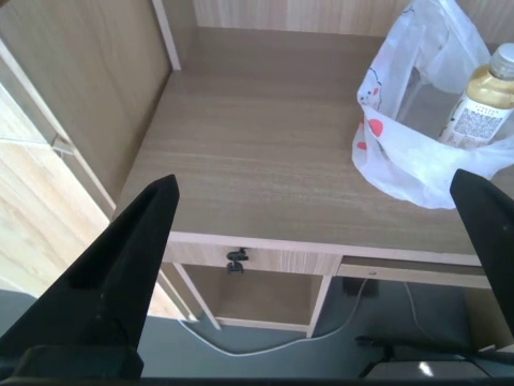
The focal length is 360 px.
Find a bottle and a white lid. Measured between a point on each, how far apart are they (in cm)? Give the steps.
Bottle: at (488, 101), depth ≈ 41.7 cm
White lid: at (512, 57), depth ≈ 38.5 cm
Difference in the image plane ≈ 4.0 cm
Depth difference = 41.7 - 38.5 = 3.2 cm
Straight-line distance = √(difference in the image plane² + depth difference²) = √(4.0² + 3.2²) = 5.1 cm
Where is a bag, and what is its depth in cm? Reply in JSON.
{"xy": [434, 49], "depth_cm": 59.2}
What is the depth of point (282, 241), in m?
0.455
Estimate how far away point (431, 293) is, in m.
1.125
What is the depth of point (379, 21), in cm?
67.2
